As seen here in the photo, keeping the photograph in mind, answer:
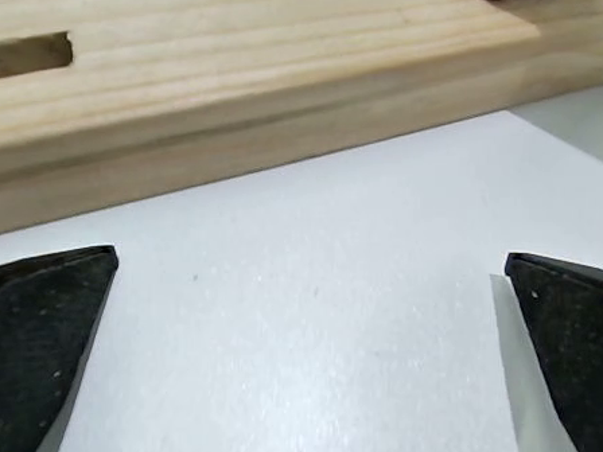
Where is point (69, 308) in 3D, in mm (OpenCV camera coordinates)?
(-42, 15, 76)

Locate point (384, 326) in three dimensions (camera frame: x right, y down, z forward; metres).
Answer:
(0.019, 0.023, 0.093)

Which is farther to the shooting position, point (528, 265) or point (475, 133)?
point (475, 133)

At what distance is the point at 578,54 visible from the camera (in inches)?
5.04

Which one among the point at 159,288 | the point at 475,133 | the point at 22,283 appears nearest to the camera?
the point at 22,283

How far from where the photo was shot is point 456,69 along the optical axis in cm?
11.2

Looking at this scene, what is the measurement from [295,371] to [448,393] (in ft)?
0.109

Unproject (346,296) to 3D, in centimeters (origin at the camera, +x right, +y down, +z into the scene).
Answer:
(1.1, 1.7, 9.6)

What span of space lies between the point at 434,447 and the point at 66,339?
73 millimetres

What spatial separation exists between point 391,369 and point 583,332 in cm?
3.7

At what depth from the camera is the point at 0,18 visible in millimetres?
97

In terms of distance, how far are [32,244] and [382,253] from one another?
84mm

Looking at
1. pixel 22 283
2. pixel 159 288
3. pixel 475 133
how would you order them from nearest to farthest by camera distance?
1. pixel 22 283
2. pixel 159 288
3. pixel 475 133

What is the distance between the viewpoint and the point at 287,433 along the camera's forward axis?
8.0 centimetres

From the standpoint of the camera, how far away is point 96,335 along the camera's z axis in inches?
3.48

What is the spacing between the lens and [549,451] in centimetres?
8.0

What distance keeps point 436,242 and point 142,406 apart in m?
0.078

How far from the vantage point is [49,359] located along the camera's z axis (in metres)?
0.072

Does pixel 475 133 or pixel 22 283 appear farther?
pixel 475 133

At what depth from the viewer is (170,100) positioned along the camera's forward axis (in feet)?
0.294

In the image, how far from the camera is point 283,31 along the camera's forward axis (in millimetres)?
104

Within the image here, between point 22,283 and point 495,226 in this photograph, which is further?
point 495,226
